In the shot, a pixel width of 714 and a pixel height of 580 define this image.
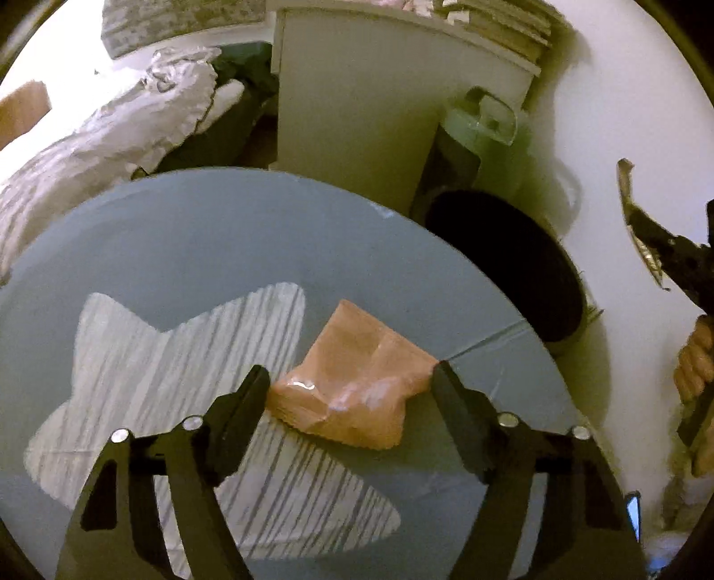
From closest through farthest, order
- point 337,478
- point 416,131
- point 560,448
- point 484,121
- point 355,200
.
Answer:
point 560,448 < point 337,478 < point 355,200 < point 484,121 < point 416,131

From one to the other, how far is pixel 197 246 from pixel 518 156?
1.596 ft

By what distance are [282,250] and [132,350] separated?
108 millimetres

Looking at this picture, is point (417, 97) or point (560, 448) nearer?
point (560, 448)

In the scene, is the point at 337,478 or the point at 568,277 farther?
the point at 568,277

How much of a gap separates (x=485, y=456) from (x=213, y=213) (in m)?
0.20

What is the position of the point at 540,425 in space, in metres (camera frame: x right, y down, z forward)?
(0.111, 0.075, 0.121)

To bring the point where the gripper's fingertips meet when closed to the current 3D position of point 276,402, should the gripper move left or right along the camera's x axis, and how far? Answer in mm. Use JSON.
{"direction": "left", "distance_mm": 32}

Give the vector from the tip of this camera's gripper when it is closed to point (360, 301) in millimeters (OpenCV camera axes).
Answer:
(5, -33, 20)

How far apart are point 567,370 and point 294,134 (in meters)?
0.74

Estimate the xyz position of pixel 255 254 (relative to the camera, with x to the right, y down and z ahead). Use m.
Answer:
(-0.058, -0.026, 0.158)

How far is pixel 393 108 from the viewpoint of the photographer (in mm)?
479

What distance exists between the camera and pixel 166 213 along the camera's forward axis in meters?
0.17

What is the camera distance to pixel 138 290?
0.423 ft

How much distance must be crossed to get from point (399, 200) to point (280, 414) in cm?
68.0

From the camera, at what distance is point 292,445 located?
10.4cm

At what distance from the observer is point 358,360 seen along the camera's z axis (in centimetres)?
12.1

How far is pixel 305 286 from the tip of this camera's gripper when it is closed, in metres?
0.05

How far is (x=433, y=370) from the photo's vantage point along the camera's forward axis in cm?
11.1

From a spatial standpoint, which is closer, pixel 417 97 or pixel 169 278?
pixel 169 278

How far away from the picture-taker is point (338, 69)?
40.2cm

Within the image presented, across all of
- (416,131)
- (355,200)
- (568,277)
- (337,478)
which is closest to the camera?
(337,478)

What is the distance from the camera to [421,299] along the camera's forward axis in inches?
6.20

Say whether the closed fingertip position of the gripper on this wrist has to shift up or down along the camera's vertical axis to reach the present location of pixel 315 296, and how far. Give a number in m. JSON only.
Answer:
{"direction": "up", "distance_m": 0.035}

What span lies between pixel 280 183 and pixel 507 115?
41.8 cm

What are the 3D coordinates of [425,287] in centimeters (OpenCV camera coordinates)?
(4.5, -0.7, 16.3)

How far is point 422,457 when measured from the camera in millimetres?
109
